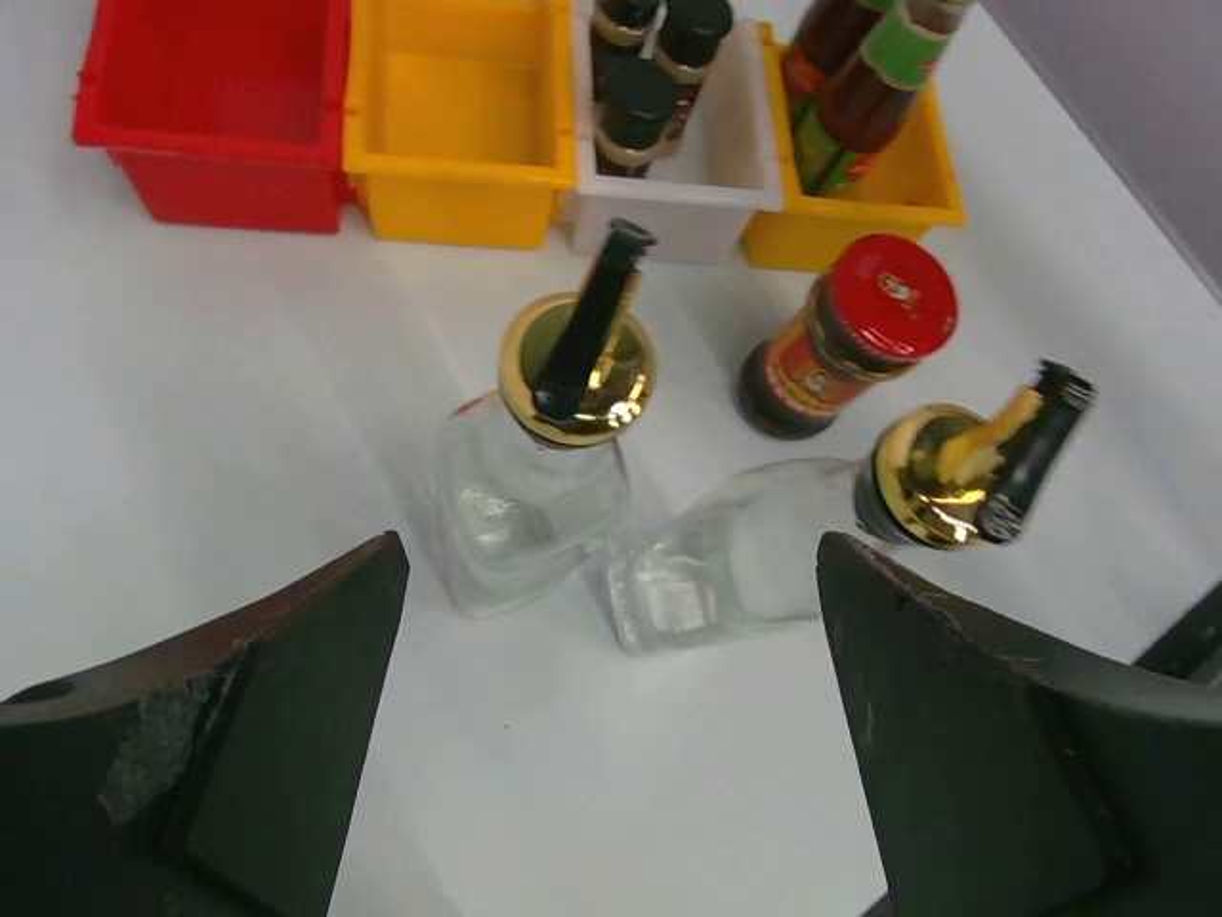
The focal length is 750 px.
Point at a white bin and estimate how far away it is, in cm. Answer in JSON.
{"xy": [697, 199], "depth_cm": 41.2}
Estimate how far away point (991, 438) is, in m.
0.159
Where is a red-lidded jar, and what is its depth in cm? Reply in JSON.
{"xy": [881, 310], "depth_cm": 34.5}
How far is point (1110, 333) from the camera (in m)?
0.558
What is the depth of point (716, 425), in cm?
46.0
